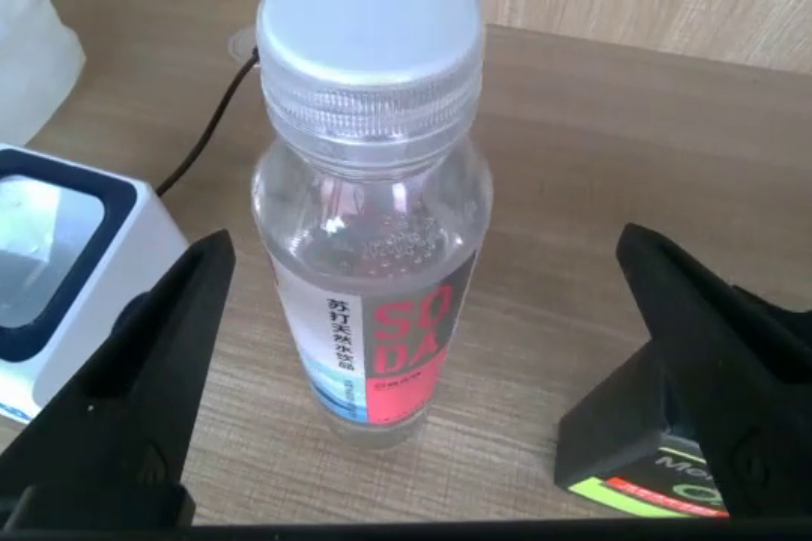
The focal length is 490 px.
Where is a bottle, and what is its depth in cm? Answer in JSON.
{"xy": [375, 190], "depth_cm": 9.8}
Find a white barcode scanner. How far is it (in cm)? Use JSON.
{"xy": [50, 239], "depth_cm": 22.4}
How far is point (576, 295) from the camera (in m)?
0.285
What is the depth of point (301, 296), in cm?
12.1
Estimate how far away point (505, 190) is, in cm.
32.2
